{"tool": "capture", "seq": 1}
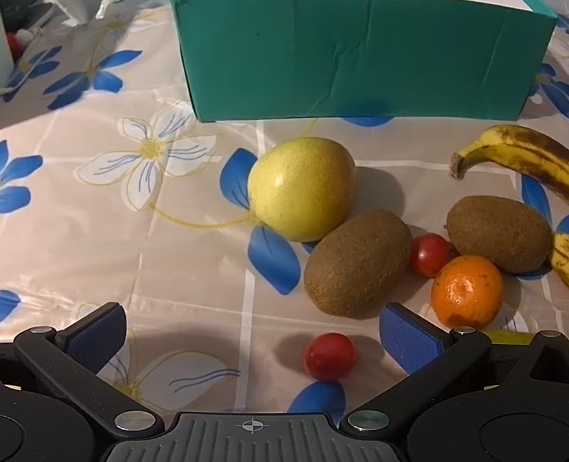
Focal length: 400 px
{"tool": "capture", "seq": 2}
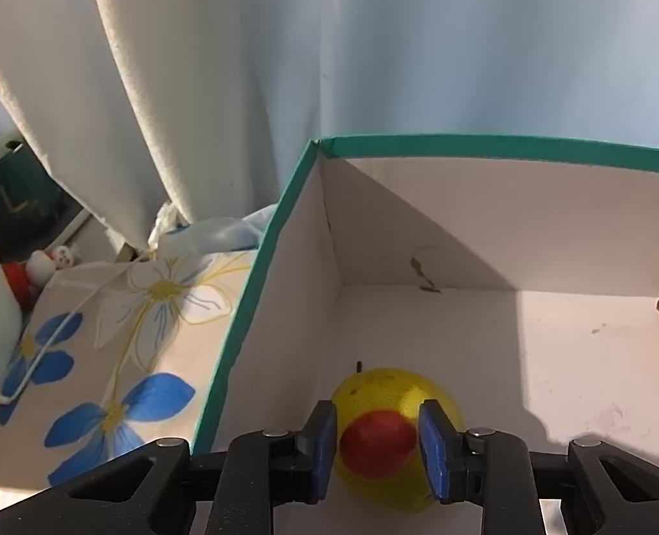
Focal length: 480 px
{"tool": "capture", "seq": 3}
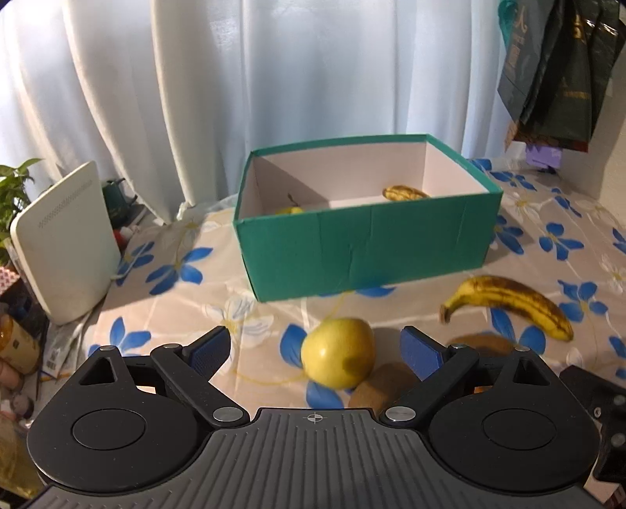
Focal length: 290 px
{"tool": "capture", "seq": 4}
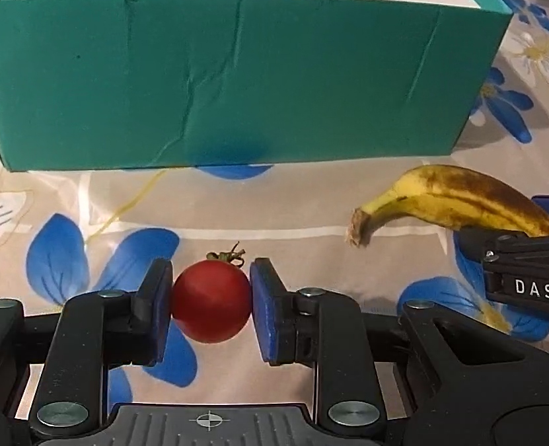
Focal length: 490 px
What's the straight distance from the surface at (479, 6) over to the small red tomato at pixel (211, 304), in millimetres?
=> 243 mm
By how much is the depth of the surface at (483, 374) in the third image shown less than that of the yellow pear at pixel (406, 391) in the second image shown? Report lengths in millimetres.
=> 106 mm
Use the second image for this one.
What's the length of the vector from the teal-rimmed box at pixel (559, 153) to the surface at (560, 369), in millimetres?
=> 117 mm
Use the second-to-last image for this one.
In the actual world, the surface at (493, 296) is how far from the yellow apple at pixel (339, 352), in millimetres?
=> 185 mm
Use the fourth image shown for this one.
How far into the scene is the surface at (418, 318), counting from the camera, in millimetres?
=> 97 mm
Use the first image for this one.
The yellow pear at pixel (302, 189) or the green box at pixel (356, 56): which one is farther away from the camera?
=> the green box
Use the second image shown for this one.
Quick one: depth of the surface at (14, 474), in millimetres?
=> 243 mm
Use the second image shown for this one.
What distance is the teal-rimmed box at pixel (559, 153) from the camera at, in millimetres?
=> 205 mm
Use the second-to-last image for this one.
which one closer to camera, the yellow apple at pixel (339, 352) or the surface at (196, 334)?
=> the yellow apple at pixel (339, 352)
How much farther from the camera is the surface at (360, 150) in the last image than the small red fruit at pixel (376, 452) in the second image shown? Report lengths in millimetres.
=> 139 mm
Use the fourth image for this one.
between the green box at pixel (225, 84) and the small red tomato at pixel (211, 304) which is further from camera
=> the green box
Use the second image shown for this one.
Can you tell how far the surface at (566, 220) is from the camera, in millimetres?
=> 231 mm
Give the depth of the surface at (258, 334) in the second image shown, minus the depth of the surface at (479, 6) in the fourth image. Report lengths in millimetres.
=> -89 mm
